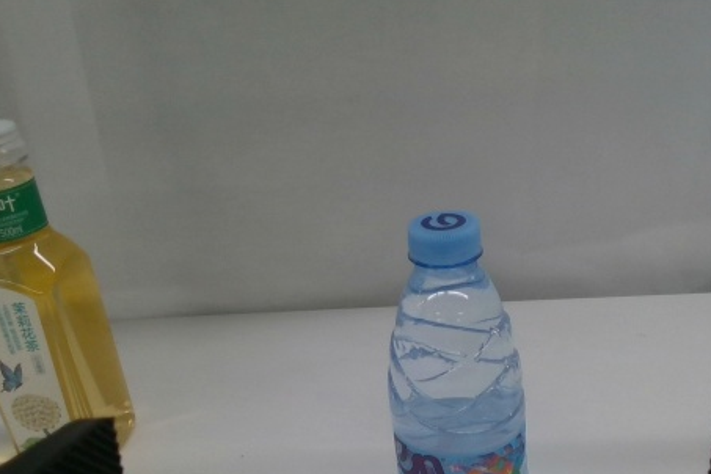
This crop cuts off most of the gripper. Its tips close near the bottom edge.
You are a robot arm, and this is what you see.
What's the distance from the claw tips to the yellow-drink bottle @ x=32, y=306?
323 mm

